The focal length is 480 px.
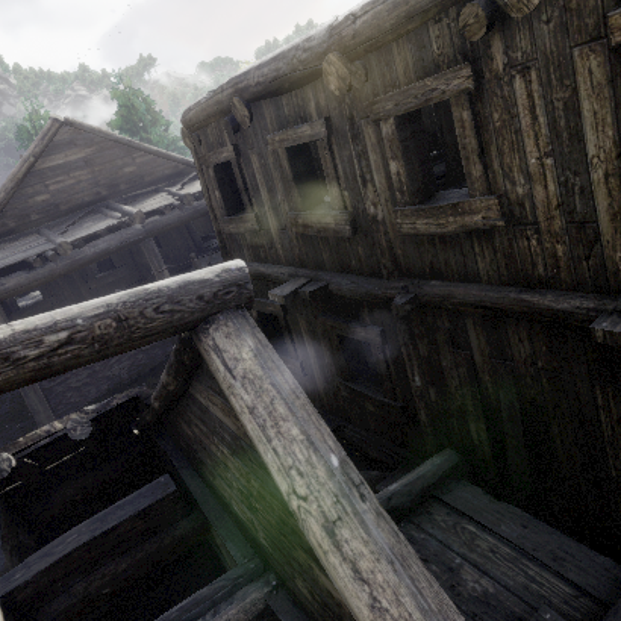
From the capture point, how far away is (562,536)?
4669mm

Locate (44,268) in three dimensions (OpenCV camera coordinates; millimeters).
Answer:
(-7447, -1221, 13534)

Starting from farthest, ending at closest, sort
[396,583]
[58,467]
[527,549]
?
[58,467], [527,549], [396,583]

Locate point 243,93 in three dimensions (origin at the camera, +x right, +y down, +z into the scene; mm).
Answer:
(-938, -3049, 6530)

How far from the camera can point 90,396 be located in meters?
16.5

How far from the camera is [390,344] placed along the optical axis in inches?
252

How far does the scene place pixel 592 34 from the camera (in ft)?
9.99

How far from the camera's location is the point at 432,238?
502 cm

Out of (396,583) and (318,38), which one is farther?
(318,38)

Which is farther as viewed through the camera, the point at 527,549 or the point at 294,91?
the point at 294,91

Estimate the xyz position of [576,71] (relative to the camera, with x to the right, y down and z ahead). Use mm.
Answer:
(1841, -1660, 3230)

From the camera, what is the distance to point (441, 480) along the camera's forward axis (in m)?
5.63

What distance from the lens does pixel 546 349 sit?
4.46 m

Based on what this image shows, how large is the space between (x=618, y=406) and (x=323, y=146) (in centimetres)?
403

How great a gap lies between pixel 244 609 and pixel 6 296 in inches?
470

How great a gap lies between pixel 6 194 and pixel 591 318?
53.7 feet

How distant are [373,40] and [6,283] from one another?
12.4 metres

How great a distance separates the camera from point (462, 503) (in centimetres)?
528

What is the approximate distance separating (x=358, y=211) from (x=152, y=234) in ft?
36.4

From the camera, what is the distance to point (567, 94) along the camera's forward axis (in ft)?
11.0

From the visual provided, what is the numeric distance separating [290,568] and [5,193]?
1520 centimetres

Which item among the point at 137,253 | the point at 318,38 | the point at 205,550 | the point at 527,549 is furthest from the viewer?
the point at 137,253

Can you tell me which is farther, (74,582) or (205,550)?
(205,550)
